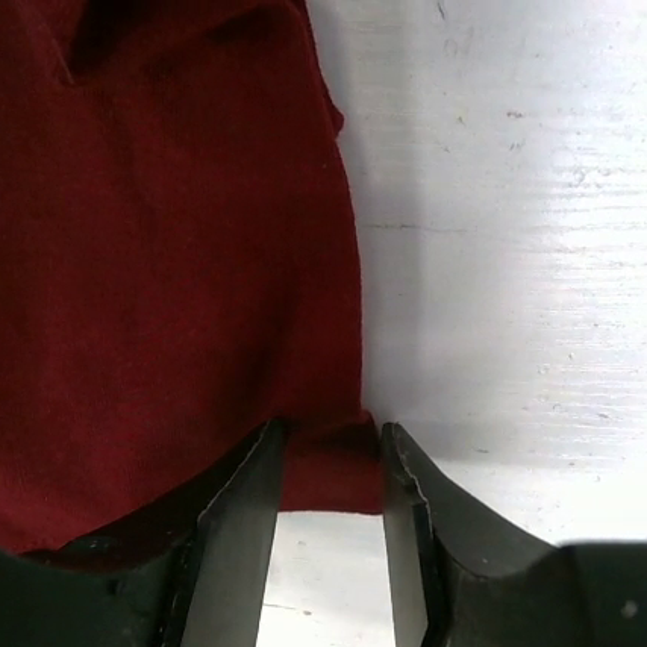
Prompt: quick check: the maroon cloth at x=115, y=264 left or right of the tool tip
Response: left

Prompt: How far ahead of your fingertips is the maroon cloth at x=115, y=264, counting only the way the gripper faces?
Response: 1.1 cm

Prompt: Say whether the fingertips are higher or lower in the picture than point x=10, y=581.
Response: higher

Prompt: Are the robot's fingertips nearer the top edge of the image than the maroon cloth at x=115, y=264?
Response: no

